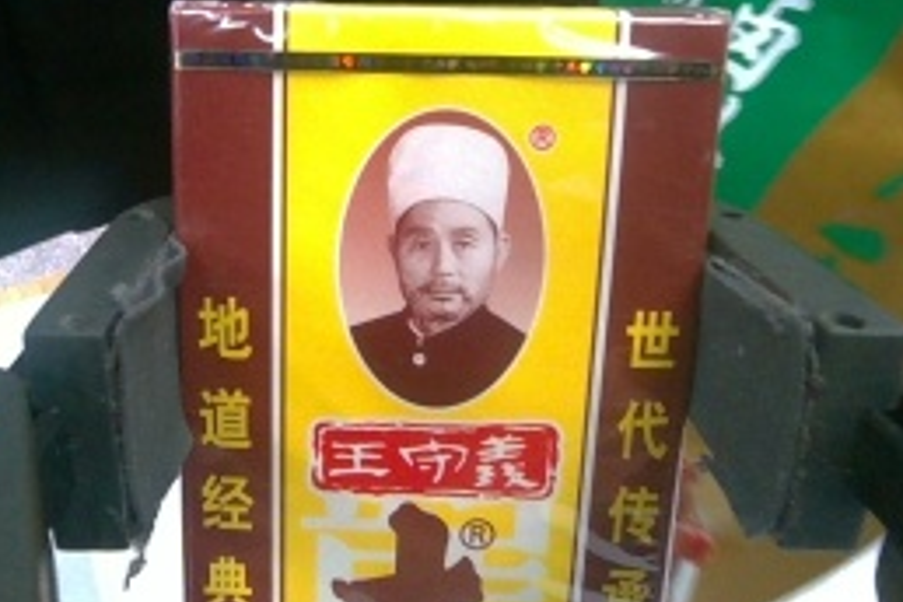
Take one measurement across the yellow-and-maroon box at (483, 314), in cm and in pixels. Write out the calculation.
Real span ≈ 5.7 cm
Edges: (184, 309), (695, 319)
Apparent span = √((695 − 184)² + (319 − 309)²) = 511 px
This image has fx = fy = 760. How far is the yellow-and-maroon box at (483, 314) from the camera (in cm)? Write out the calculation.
Distance from the camera = focal length × real span / apparent span = 760 × 5.7 / 511 = 8.5 cm
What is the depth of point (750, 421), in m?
0.076
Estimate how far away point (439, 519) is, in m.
0.090
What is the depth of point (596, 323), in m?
0.085
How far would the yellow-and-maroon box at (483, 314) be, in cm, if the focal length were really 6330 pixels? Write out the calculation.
Distance from the camera = focal length × real span / apparent span = 6330 × 5.7 / 511 = 70.6 cm
